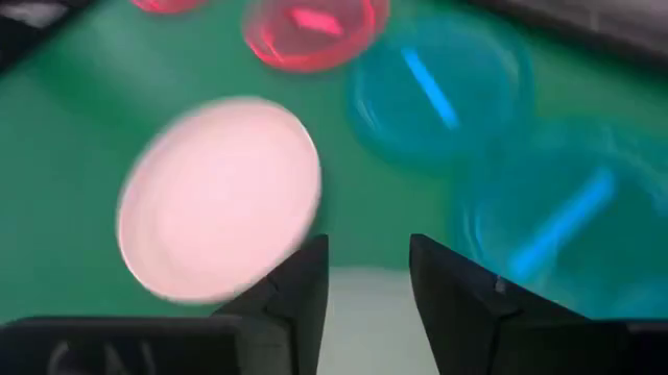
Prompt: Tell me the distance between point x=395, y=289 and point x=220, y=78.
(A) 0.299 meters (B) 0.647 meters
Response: A

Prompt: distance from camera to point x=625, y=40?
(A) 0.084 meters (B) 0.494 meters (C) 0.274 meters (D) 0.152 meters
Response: C

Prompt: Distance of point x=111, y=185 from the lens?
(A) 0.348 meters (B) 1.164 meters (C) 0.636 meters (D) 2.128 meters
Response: A

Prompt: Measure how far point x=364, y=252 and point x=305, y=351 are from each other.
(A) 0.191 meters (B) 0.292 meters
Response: A

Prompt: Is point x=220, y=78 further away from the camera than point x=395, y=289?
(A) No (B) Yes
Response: B

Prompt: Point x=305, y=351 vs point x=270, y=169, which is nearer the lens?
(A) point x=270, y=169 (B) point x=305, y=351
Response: B

